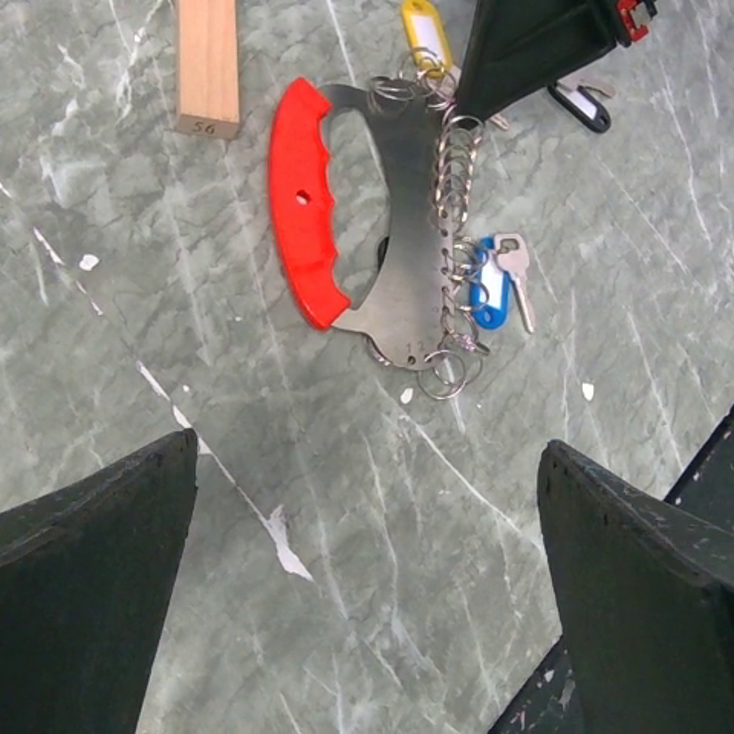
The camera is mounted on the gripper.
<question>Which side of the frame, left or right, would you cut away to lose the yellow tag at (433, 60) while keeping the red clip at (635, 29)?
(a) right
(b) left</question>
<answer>b</answer>
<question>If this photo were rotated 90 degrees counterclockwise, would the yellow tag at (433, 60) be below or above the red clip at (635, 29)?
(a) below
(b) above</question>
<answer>a</answer>
